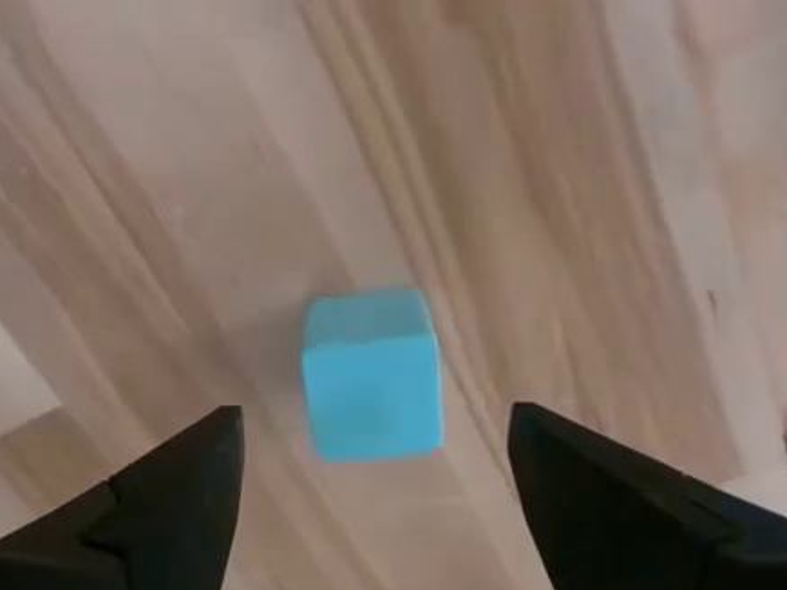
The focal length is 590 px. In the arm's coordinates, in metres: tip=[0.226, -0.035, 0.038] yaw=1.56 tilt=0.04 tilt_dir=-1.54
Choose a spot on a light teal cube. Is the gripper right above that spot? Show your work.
Light teal cube: pixel (369, 377)
Spot straight below the gripper: (381, 380)
Gap right in the image ≈ -0.002 m
Gap up in the image ≈ 0.001 m
Image right, in the arm's axes = (cos(yaw), sin(yaw)) = (cos(1.56), sin(1.56)) = (0.011, 1.000)
Image up, in the arm's axes = (-sin(yaw), cos(yaw)) = (-1.000, 0.011)
Move = gap right × image right + gap up × image up = -0.002 × (0.011, 1.000) + 0.001 × (-1.000, 0.011) = (-0.001, -0.002) m
Goal = tip + move = (0.226, -0.035) + (-0.001, -0.002) = (0.225, -0.037) m
Length of the move = √((-0.001)² + (-0.002)²) = 0.002 m
Lined up (within 0.02 m)? 0.002 < 0.02, so yes
